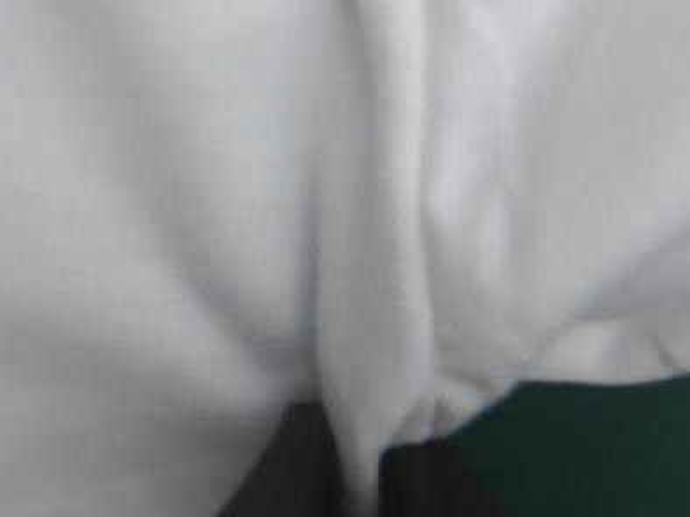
Measured from the camera, the spot at (35, 21) is 9.7 cm away.
In this photo, of the spot at (680, 472) and the spot at (86, 25), the one closer to the camera is the spot at (86, 25).
The spot at (79, 116) sits 10.1 cm from the camera.
Seen from the camera, the spot at (295, 342) lies at a depth of 11.3 cm.
